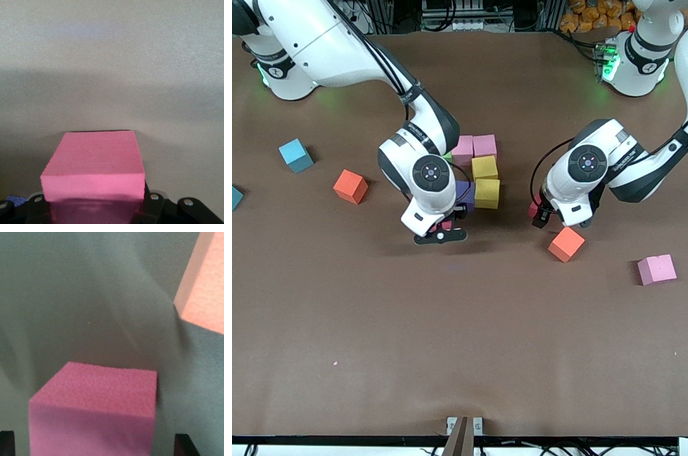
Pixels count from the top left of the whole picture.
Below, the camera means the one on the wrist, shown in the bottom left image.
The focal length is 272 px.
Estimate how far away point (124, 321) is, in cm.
17.1
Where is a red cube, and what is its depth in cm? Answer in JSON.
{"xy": [93, 443], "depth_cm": 12.9}
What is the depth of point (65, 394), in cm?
13.9
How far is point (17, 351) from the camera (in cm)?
18.8
